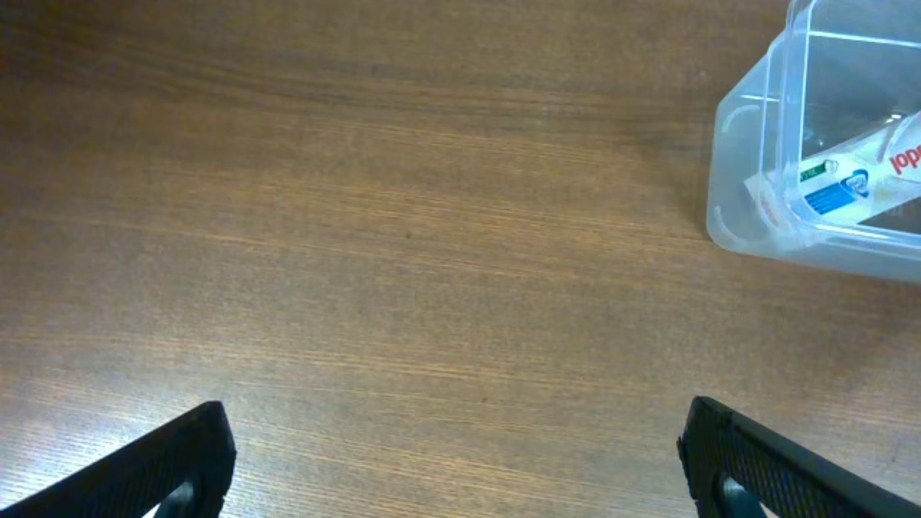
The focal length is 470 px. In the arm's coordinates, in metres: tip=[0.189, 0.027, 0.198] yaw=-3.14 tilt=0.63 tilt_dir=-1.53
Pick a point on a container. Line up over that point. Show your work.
Container: pixel (855, 62)
Spot straight below the gripper: (468, 366)
Error right in the picture ≈ 0.224 m
Error up in the picture ≈ 0.179 m
Picture right, in the arm's axes = (cos(yaw), sin(yaw)) = (cos(-3.14), sin(-3.14)) = (-1.000, -0.002)
Picture up, in the arm's axes = (-sin(yaw), cos(yaw)) = (0.002, -1.000)
Move = error right * picture right + error up * picture up = 0.224 * (-1.000, -0.002) + 0.179 * (0.002, -1.000) = (-0.224, -0.179) m
Target = tip + move = (0.189, 0.027) + (-0.224, -0.179) = (-0.035, -0.152) m
Distance to move = sqrt((-0.224)^2 + (-0.179)^2) = 0.287 m
Lined up already (within 0.02 m)? 0.287 >= 0.02, so no
